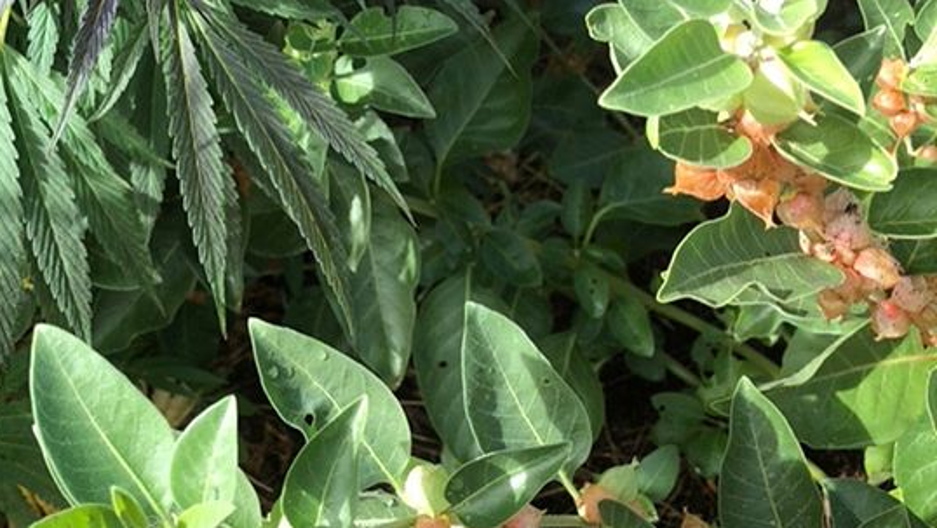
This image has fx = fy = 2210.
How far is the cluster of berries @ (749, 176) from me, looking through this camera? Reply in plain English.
The cluster of berries @ (749, 176) lies at roughly 0.72 meters from the camera.
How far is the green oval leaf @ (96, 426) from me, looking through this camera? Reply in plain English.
The green oval leaf @ (96, 426) lies at roughly 0.67 meters from the camera.
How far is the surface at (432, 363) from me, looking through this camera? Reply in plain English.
The surface at (432, 363) lies at roughly 1.05 meters from the camera.
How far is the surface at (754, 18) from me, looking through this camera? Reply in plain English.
The surface at (754, 18) lies at roughly 0.68 meters from the camera.
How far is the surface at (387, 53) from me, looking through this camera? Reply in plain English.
The surface at (387, 53) lies at roughly 0.88 meters from the camera.
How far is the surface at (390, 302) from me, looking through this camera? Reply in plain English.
The surface at (390, 302) lies at roughly 0.99 meters from the camera.
